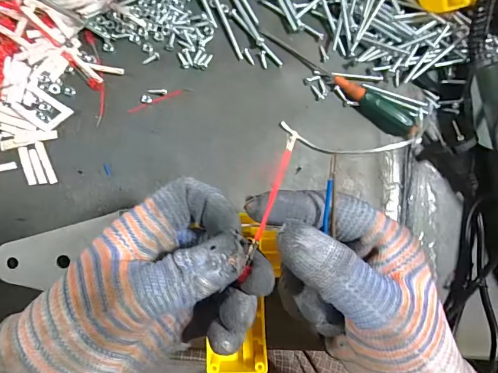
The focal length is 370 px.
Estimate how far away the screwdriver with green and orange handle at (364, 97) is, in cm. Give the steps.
Edge pixels: (265, 34), (416, 133)
Physical span ≈ 14.5 cm
Span in pixels = √((416 − 265)² + (133 − 34)²) = 181 px
Distance from the camera = focal length × physical span / span in pixels = 370 × 14.5 / 181 = 29.6 cm
